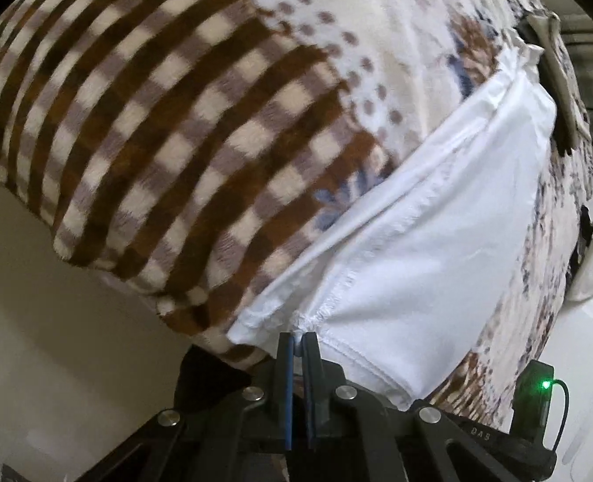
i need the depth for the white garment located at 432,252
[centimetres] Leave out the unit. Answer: 17.0
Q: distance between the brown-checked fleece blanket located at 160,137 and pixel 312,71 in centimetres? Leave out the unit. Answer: 8.3
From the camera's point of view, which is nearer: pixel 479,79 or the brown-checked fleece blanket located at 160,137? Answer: brown-checked fleece blanket located at 160,137
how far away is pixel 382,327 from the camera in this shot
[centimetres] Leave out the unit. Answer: 15.8
